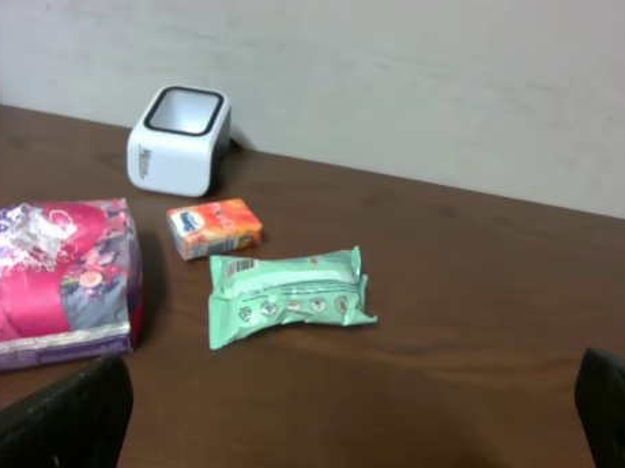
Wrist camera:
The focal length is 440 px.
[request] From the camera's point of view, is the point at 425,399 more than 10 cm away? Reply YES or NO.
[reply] YES
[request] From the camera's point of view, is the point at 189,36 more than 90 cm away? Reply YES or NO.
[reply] NO
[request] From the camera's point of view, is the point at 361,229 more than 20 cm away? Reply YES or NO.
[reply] YES
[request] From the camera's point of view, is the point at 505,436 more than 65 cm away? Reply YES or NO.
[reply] NO
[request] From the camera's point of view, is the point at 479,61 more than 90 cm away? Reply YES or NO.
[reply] NO
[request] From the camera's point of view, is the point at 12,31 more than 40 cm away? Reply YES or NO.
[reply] YES
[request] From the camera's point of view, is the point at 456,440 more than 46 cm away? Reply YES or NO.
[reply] NO
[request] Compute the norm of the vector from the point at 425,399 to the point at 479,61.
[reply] 41.0 cm
